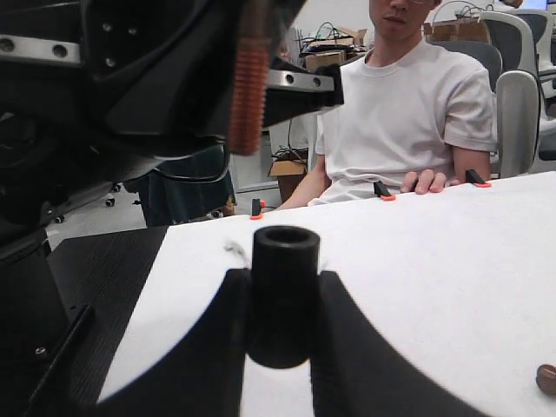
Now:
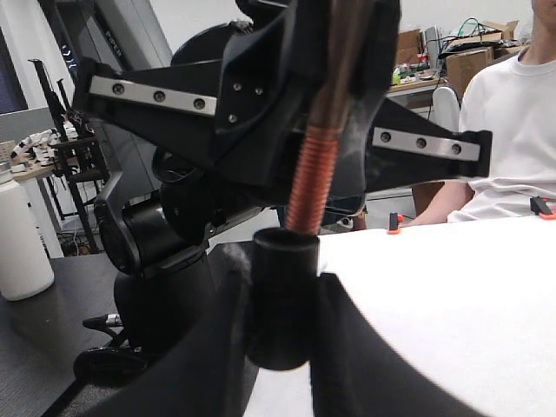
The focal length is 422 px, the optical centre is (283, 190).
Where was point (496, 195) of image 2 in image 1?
[348, 184]
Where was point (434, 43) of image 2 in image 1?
[295, 42]
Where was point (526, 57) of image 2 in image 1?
[370, 60]
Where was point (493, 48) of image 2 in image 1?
[345, 51]
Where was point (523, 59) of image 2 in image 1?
[368, 61]
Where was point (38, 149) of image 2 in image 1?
out of view
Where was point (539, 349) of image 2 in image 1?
[381, 315]
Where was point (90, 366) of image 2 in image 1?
out of view
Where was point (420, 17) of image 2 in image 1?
hidden
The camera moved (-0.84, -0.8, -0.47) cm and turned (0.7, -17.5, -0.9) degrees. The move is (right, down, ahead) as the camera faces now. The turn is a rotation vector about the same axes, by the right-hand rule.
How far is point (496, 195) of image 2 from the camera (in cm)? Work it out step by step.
Same point in image 1: (348, 184)
Lens distortion: small
Corrected for the turn = (348, 184) rotated by (-0.7, 17.5, 0.9) degrees = (491, 191)
Parallax in x = 491 - 496 = -5 px, too small to triangulate
Depth ≈ 82.4 cm
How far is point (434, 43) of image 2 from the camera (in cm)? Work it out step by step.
Same point in image 1: (295, 42)
Lens distortion: small
Corrected for the turn = (295, 42) rotated by (-0.7, 17.5, 0.9) degrees = (432, 41)
Parallax in x = 432 - 434 = -2 px, too small to triangulate
Depth ≈ 311.5 cm
